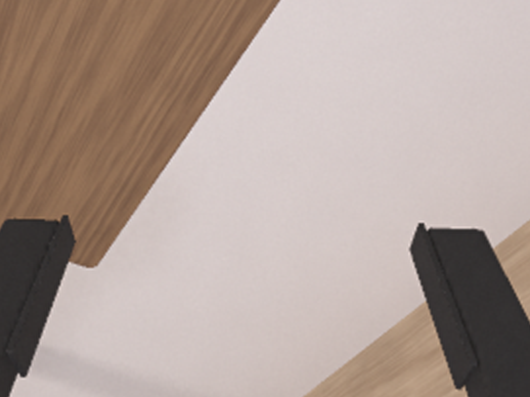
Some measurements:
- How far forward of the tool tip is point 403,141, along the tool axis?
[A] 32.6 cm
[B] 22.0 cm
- [B]
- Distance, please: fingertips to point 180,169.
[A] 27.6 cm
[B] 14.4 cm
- [A]
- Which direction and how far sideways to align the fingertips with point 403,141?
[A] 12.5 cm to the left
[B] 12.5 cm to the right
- [B]
